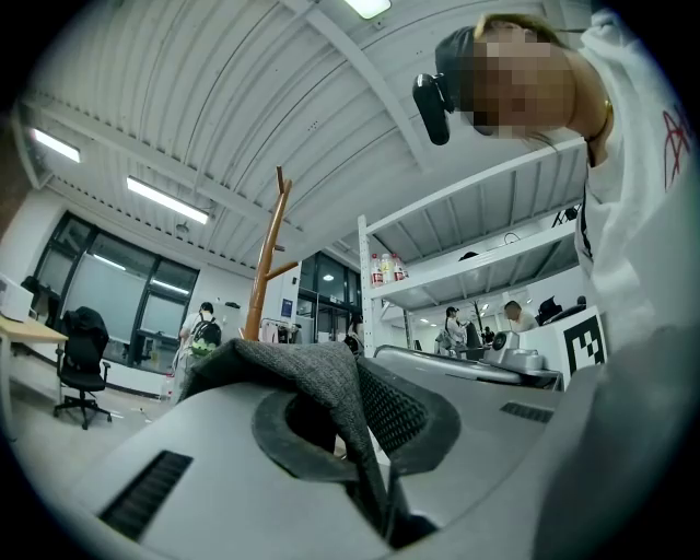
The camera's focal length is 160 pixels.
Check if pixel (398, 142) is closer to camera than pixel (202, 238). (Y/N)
Y

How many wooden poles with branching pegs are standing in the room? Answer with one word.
One

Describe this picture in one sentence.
A fisheye view of a bright workshop or office shows a grey fabric item close to the camera, a person in a white top leaning in at the right, and shelves, windows and other people in the background.

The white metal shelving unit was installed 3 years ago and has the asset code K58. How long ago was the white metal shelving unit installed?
The white metal shelving unit was installed 3 years ago.

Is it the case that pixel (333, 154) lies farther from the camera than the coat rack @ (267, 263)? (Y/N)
Y

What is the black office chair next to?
The black office chair is next to a desk with a light wooden top.

